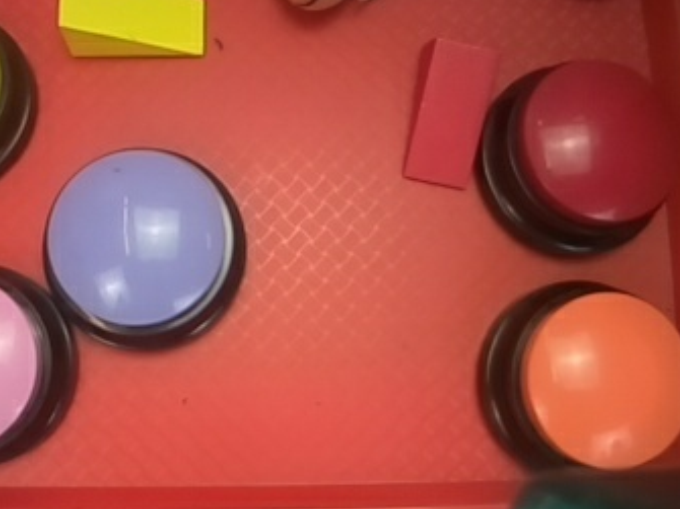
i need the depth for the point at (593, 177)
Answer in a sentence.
The camera is 0.294 meters from the point at (593, 177).
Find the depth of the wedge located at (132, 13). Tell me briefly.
About 0.292 meters from the camera.
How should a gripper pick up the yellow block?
Grip it firmly by two opposite sides and lift it straight up.
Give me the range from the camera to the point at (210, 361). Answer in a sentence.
I'd estimate 0.283 meters.
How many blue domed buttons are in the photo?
There is one blue domed button.
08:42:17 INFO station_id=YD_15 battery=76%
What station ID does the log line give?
The station ID is YD_15.
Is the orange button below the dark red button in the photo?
Yes, it is.
